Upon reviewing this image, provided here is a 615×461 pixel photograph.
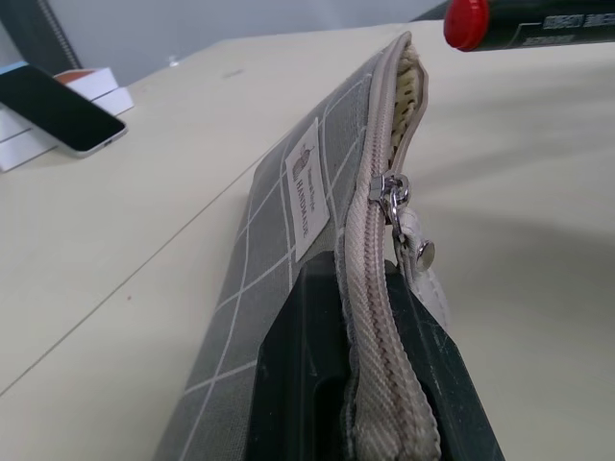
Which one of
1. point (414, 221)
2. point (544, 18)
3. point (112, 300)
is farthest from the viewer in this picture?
point (112, 300)

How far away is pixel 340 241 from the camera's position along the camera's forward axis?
0.08 metres

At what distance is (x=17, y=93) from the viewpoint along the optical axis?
0.43 metres

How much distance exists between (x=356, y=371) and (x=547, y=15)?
0.490ft

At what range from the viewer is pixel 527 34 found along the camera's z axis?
5.43 inches

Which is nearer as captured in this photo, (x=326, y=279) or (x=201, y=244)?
(x=326, y=279)

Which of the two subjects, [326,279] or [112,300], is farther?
[112,300]

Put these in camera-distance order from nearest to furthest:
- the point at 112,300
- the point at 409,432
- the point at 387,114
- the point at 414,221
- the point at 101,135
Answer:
the point at 409,432 → the point at 414,221 → the point at 387,114 → the point at 112,300 → the point at 101,135

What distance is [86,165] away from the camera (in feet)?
1.29

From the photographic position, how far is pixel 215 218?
26.3cm

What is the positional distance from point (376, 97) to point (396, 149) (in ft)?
0.07

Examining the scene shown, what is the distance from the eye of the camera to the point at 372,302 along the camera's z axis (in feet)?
0.22

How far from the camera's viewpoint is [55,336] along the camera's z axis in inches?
7.93

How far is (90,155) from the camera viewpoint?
0.42 metres

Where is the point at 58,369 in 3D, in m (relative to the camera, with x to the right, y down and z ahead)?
(-0.121, 0.067, 0.183)

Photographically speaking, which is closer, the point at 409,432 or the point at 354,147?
the point at 409,432

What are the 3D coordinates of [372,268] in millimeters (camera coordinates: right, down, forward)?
(12, 7, 71)

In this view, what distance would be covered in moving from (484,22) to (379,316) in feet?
0.40

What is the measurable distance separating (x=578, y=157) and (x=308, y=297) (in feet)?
0.78

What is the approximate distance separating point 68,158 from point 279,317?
0.45 metres

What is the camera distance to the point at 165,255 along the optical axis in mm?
239

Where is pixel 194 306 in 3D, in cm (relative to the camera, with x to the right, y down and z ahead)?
(-5.8, 3.9, 19.6)
